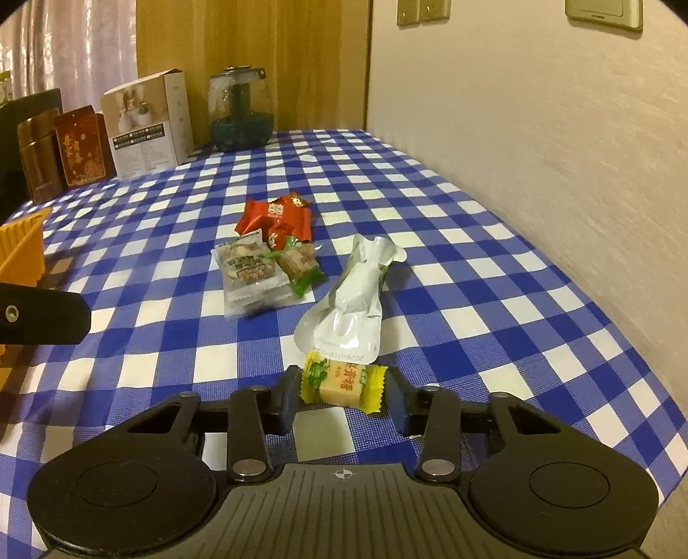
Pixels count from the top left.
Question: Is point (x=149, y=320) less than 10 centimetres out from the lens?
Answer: No.

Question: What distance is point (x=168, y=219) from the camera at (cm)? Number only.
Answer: 33.0

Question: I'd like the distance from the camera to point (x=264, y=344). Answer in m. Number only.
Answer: 0.193

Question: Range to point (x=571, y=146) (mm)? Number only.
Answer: 216

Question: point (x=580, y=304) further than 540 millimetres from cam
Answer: No.

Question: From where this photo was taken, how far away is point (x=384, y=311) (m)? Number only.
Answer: 0.217

